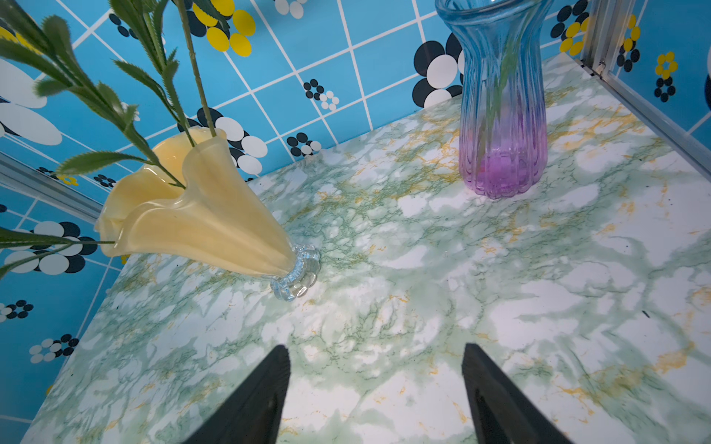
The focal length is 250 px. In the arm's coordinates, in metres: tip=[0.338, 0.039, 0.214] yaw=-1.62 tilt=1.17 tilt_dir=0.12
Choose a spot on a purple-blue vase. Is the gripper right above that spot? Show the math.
Purple-blue vase: at (494, 28)
Going straight down, the gripper lands at: (446, 402)
Offset right in the image ≈ 0.107 m
Offset up in the image ≈ 0.227 m
Image right, in the arm's axes = (cos(yaw), sin(yaw)) = (cos(-1.62), sin(-1.62)) = (-0.049, -0.999)
Image up, in the arm's axes = (-sin(yaw), cos(yaw)) = (0.999, -0.049)
Move = offset right * image right + offset up * image up = 0.107 * (-0.049, -0.999) + 0.227 * (0.999, -0.049) = (0.222, -0.118) m
New position = tip + move = (0.338, 0.039) + (0.222, -0.118) = (0.560, -0.079) m
Distance to move = sqrt(0.222^2 + (-0.118)^2) = 0.251 m
Lined up (within 0.02 m)? 0.251 >= 0.02, so no
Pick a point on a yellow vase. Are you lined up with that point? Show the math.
Yellow vase: at (208, 222)
Going straight down, the gripper lands at: (446, 402)
Offset right in the image ≈ -0.178 m
Offset up in the image ≈ 0.123 m
Image right, in the arm's axes = (cos(yaw), sin(yaw)) = (cos(-1.62), sin(-1.62)) = (-0.049, -0.999)
Image up, in the arm's axes = (-sin(yaw), cos(yaw)) = (0.999, -0.049)
Move = offset right * image right + offset up * image up = -0.178 * (-0.049, -0.999) + 0.123 * (0.999, -0.049) = (0.132, 0.172) m
New position = tip + move = (0.338, 0.039) + (0.132, 0.172) = (0.470, 0.211) m
Distance to move = sqrt(0.132^2 + 0.172^2) = 0.217 m
Lined up (within 0.02 m)? 0.217 >= 0.02, so no
